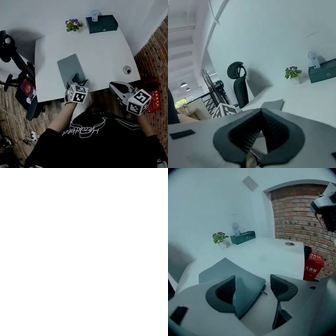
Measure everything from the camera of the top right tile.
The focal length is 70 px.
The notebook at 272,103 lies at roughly 44.8 centimeters from the camera.
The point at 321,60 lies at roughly 38.7 centimeters from the camera.
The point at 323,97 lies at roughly 25.0 centimeters from the camera.
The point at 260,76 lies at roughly 87.8 centimeters from the camera.
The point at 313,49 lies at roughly 39.5 centimeters from the camera.
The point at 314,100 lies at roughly 27.5 centimeters from the camera.
